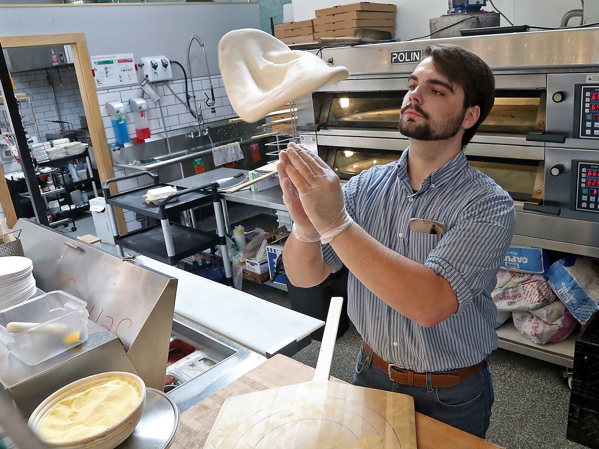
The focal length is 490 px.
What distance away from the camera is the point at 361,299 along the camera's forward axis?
1.51 metres

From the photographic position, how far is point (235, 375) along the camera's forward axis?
4.61 feet

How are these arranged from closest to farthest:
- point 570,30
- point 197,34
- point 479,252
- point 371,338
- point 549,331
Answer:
point 479,252 → point 371,338 → point 570,30 → point 549,331 → point 197,34

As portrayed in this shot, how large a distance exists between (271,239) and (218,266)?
0.54 m

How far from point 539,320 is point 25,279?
255 cm

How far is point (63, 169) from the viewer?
6.68 meters

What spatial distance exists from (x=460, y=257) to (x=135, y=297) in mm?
851

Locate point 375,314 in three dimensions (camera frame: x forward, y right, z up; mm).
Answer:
(1466, 226, -268)

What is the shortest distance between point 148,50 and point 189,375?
16.8ft

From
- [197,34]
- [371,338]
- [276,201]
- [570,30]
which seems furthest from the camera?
[197,34]

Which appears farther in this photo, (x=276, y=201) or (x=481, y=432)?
(x=276, y=201)

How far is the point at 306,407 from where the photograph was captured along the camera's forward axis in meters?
1.19

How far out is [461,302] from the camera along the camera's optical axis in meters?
1.24

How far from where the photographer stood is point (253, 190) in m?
3.96

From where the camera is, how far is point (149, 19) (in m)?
5.69

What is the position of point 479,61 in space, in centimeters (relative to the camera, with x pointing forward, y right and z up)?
(143, 52, 47)

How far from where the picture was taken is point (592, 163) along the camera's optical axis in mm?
2364

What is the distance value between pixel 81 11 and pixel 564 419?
5.59m

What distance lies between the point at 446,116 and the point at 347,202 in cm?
40

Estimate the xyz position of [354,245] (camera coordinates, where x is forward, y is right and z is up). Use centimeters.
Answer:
(120, 13, -5)

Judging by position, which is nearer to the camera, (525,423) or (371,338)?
(371,338)

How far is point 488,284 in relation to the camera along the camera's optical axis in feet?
4.47

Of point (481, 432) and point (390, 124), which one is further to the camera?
point (390, 124)
